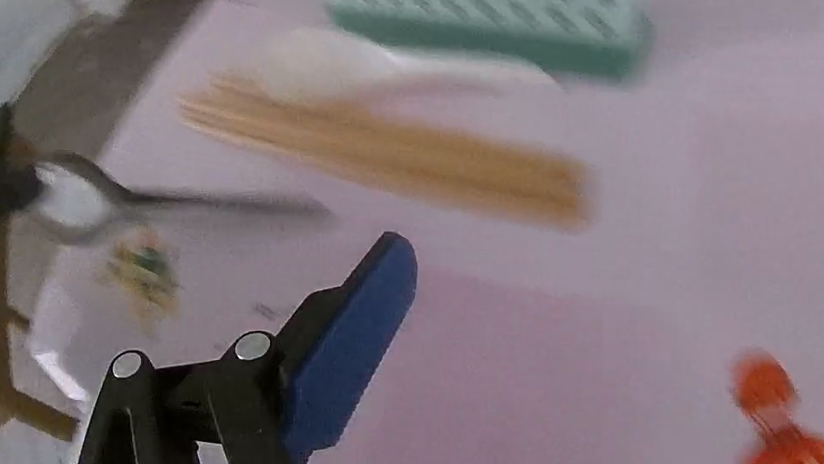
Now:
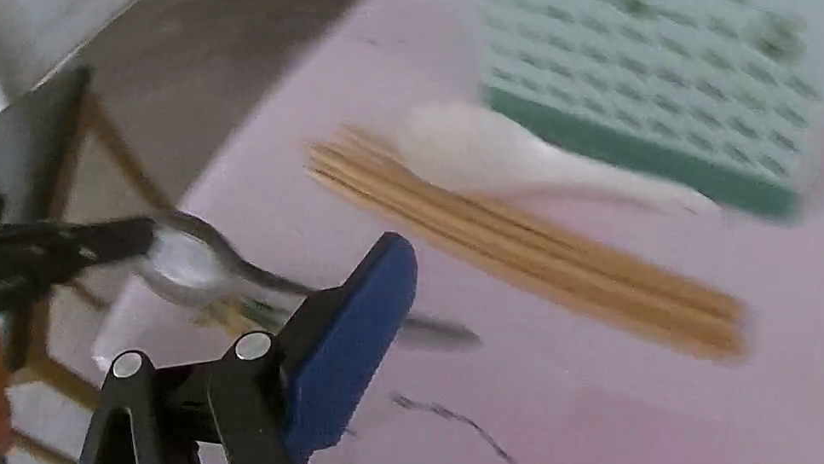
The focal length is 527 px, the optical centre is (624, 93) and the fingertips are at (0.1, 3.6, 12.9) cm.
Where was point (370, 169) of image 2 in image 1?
[236, 106]
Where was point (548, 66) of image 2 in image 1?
out of view
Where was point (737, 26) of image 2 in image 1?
out of view
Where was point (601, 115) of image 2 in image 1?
[429, 9]
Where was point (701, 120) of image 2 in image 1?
out of view
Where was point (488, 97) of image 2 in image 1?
[335, 20]
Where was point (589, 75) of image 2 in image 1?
out of view
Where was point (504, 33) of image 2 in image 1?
out of view
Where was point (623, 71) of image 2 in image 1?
out of view
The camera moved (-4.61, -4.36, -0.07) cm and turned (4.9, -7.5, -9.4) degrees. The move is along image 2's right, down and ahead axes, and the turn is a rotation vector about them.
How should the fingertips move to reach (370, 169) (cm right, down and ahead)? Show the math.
In image 1: (236, 106)
Lens distortion: too large to triangulate
Depth ≈ 25.2 cm
Right of the camera ≈ -13.3 cm
Down from the camera ≈ 4.0 cm
Offset = (right, down, depth) - fingertips = (-13.3, 4.0, 25.2) - (0.1, 3.6, 12.9) = (-13.4, 0.4, 12.3) cm
Is that point where the fingertips would close? no
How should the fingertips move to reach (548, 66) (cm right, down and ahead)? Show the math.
In image 1: out of view, so can't triangulate
Depth ≈ 25.8 cm
Right of the camera = (x - centre x) * depth / focal length = (548 - 624) * 25.8 / 527 = -3.7 cm
Down from the camera = (y - centre y) * depth / focal length = (66 - 93) * 25.8 / 527 = -1.3 cm
Offset = (right, down, depth) - fingertips = (-3.7, -1.3, 25.8) - (0.1, 3.6, 12.9) = (-3.8, -4.9, 12.9) cm
Is that point where the fingertips would close? no
